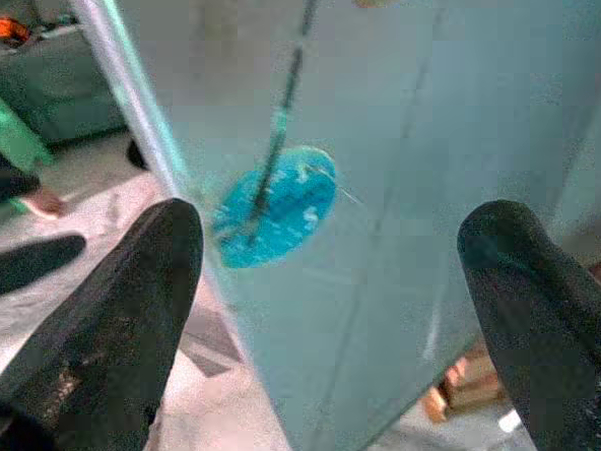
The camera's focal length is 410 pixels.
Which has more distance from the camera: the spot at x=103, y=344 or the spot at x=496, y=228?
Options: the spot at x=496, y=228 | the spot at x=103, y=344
the spot at x=496, y=228
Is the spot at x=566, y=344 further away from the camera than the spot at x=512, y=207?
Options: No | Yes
No
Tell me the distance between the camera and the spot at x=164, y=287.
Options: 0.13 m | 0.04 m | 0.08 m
0.08 m
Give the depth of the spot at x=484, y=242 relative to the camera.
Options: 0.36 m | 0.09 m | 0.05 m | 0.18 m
0.09 m
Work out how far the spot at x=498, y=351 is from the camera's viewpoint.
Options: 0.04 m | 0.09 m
0.09 m
